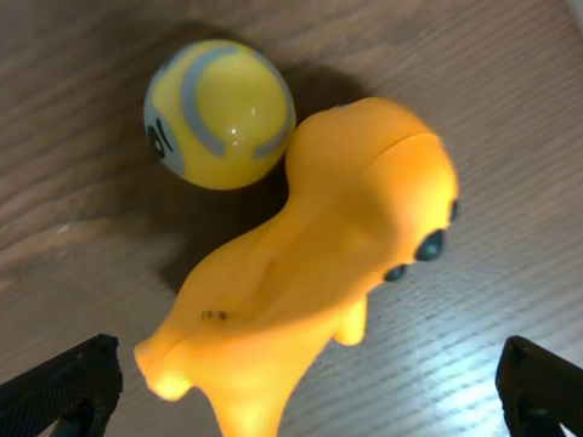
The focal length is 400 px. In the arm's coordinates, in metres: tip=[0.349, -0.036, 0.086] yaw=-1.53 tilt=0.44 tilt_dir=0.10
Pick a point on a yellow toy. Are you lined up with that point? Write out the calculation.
Yellow toy: at (271, 299)
Going straight down, the gripper lands at: (303, 319)
Gap right in the picture: about -0.011 m
Gap up in the picture: about 0.006 m
Picture right, in the arm's axes = (cos(yaw), sin(yaw)) = (cos(-1.53), sin(-1.53)) = (0.041, -0.999)
Picture up, in the arm's axes = (-sin(yaw), cos(yaw)) = (0.999, 0.041)
Move = gap right * picture right + gap up * picture up = -0.011 * (0.041, -0.999) + 0.006 * (0.999, 0.041) = (0.006, 0.011) m
Goal = tip + move = (0.349, -0.036) + (0.006, 0.011) = (0.355, -0.025) m
Length of the move = sqrt(0.006^2 + 0.011^2) = 0.013 m
Lined up (within 0.02 m)? 0.013 < 0.02, so yes
